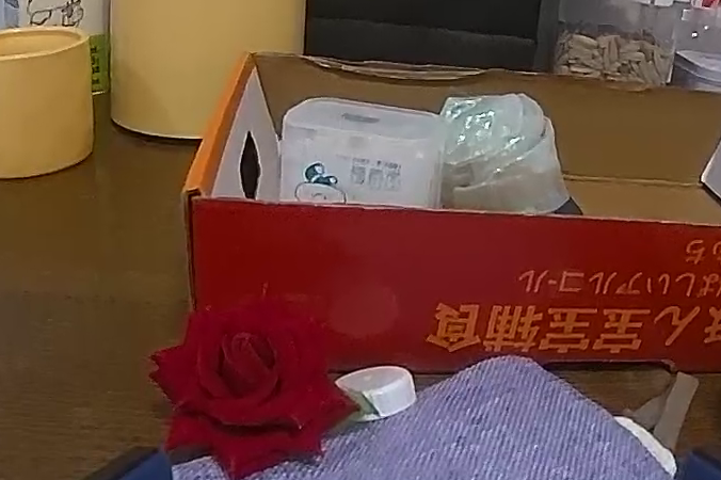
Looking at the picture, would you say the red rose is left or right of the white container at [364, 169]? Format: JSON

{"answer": "left"}

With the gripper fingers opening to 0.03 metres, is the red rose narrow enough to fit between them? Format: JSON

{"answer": false}

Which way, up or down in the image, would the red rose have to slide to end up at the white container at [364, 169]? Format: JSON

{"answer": "up"}

